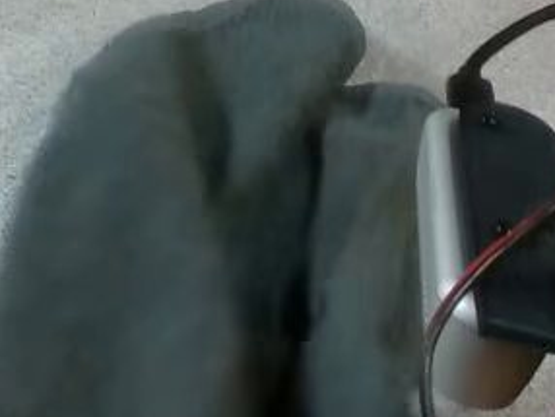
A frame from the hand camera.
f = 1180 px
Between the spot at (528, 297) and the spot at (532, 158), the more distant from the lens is the spot at (532, 158).
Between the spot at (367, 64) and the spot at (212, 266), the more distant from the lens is the spot at (367, 64).
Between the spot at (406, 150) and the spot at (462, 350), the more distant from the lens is the spot at (406, 150).
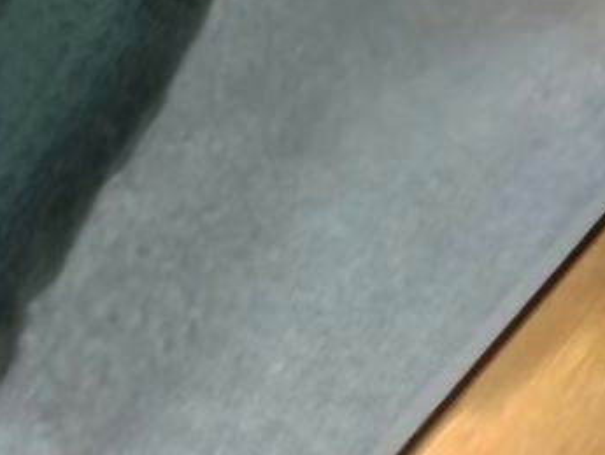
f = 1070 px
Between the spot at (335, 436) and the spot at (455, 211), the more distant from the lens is the spot at (455, 211).
